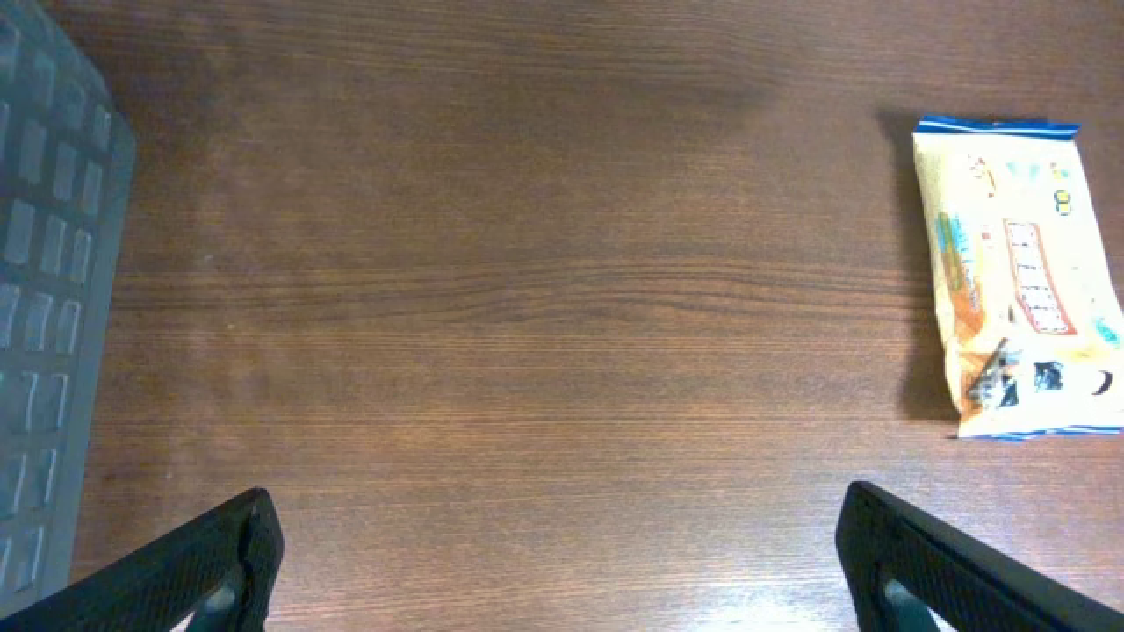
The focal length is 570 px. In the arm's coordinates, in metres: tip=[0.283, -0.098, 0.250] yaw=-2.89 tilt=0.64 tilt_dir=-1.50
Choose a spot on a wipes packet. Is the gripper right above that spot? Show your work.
Wipes packet: at (1028, 308)
Going straight down, the gripper lands at: (506, 442)
Offset right in the image ~ 0.344 m
Offset up in the image ~ 0.088 m
Image right, in the arm's axes = (cos(yaw), sin(yaw)) = (cos(-2.89), sin(-2.89)) = (-0.969, -0.249)
Image up, in the arm's axes = (-sin(yaw), cos(yaw)) = (0.249, -0.969)
Move = offset right * image right + offset up * image up = 0.344 * (-0.969, -0.249) + 0.088 * (0.249, -0.969) = (-0.311, -0.171) m
Target = tip + move = (0.283, -0.098) + (-0.311, -0.171) = (-0.028, -0.269) m
Length of the move = sqrt((-0.311)**2 + (-0.171)**2) = 0.355 m
Lined up (within 0.02 m)? 0.355 >= 0.02, so no
